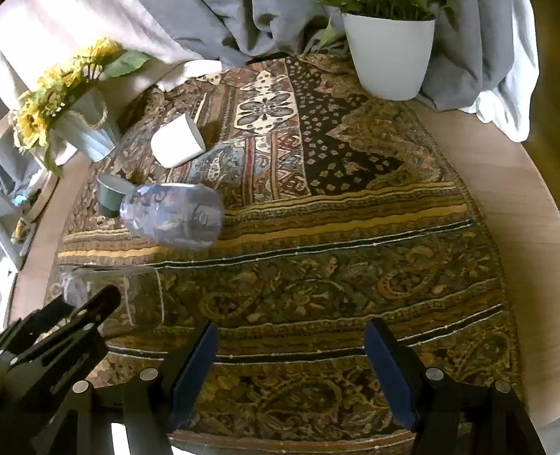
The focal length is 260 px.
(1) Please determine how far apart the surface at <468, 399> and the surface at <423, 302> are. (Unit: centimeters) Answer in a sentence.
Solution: Measured in 3D, the distance from the surface at <468, 399> to the surface at <423, 302> is 15.2cm.
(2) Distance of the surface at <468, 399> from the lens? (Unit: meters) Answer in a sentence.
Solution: The depth of the surface at <468, 399> is 0.053m.
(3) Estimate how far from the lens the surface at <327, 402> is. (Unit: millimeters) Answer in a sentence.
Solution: Relative to the camera, the surface at <327, 402> sits at a depth of 166mm.
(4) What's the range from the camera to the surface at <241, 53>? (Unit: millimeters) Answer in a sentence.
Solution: The distance from the camera to the surface at <241, 53> is 444mm.
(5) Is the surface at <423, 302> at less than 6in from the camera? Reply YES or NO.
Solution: NO.
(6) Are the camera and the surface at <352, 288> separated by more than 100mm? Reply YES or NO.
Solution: YES.
